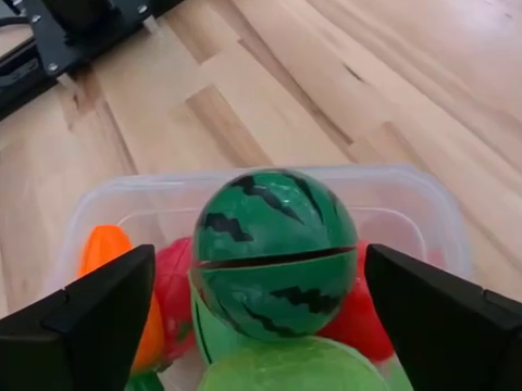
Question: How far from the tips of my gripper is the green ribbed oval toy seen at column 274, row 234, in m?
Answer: approx 0.015 metres

